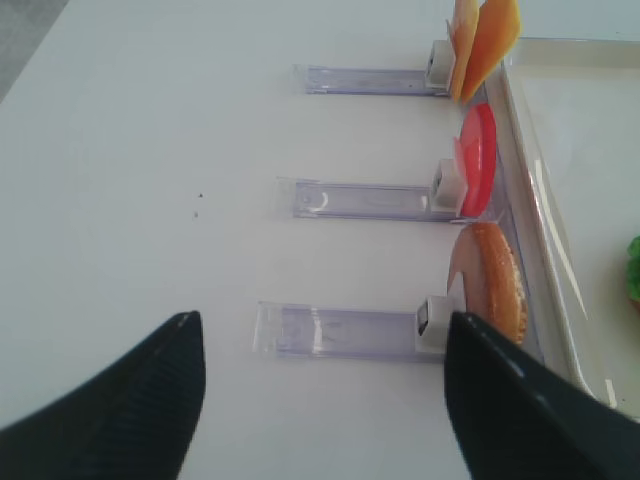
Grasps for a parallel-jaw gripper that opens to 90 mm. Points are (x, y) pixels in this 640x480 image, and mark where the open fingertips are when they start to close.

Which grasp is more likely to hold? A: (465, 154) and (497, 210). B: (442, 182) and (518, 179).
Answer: B

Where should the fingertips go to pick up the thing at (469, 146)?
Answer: [[429, 136], [526, 190]]

